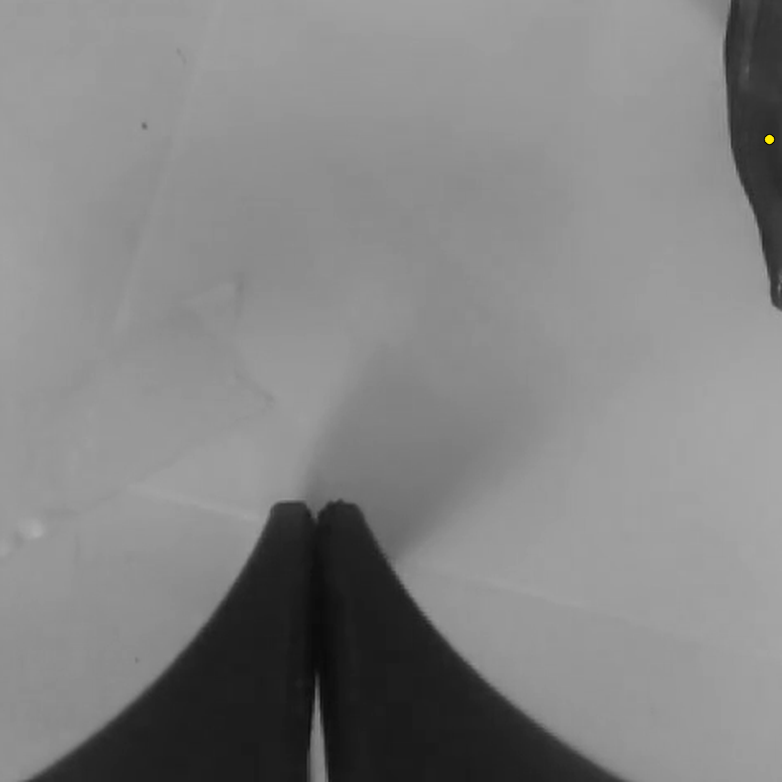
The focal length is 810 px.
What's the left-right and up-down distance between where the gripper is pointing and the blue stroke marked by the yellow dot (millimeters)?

Right 86 mm / up 55 mm

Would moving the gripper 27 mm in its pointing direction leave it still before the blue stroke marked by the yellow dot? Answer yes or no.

Yes

